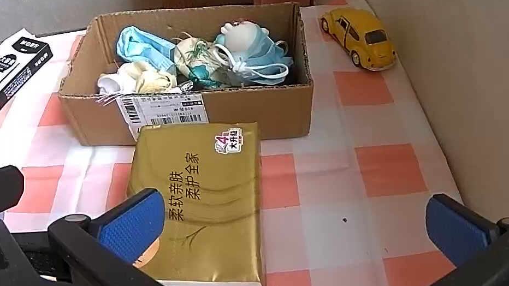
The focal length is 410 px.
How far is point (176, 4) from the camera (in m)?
1.110
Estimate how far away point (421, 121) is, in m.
0.399
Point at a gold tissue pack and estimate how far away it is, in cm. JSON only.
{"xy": [207, 196], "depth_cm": 25.9}
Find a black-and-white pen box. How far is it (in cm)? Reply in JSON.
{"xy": [5, 73], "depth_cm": 41.7}
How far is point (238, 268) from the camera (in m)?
0.224
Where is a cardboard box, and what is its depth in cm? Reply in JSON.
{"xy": [256, 109], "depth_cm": 34.2}
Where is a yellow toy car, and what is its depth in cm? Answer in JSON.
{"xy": [360, 38], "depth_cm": 44.8}
